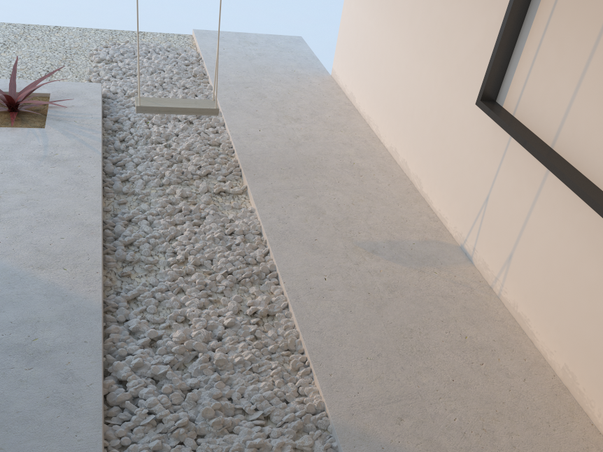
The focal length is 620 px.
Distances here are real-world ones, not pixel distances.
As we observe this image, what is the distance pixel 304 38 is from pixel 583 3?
657cm

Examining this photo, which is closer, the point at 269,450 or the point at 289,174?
the point at 269,450

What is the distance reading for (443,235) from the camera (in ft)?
11.6

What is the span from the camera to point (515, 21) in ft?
9.63

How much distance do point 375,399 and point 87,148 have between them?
7.58ft

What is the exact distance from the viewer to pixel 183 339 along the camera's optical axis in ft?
8.36

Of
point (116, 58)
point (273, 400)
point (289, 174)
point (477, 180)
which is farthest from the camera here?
point (116, 58)

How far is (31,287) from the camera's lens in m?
2.58

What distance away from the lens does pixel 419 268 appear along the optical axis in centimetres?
323

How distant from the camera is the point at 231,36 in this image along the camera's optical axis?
20.0 ft

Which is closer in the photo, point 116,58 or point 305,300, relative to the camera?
point 305,300

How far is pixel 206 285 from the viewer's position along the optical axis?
2.90 m

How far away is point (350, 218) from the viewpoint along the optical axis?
355cm

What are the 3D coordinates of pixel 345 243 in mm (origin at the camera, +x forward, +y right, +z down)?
(3328, 238, 94)

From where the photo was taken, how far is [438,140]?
3.71 m

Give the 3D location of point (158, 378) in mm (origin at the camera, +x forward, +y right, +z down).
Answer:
(2364, -562, 598)

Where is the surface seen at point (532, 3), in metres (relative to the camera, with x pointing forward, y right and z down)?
(2.89, 1.02, -0.97)

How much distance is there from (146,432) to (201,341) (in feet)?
1.65

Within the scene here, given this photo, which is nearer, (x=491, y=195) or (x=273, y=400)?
(x=273, y=400)

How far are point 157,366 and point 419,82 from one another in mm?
2500

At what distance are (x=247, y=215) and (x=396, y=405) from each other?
1.49 metres

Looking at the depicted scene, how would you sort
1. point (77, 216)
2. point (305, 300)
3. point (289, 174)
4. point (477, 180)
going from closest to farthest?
point (305, 300) < point (77, 216) < point (477, 180) < point (289, 174)

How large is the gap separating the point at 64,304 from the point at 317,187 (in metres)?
1.77
